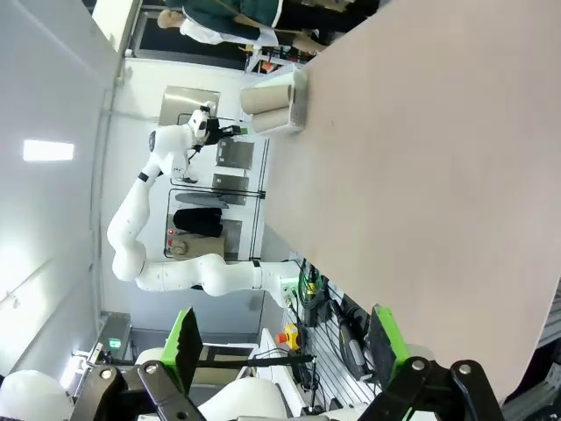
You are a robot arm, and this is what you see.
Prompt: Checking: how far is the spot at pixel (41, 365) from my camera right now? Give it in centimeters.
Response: 204.1cm

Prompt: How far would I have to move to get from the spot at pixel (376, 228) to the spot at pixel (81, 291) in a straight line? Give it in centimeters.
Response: 386.4cm

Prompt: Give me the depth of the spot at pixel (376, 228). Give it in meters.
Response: 0.540m

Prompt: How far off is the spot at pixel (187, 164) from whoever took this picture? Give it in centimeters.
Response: 97.9cm

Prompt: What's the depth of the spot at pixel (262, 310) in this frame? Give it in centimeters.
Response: 464.0cm

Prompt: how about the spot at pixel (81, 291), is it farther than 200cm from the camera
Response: yep

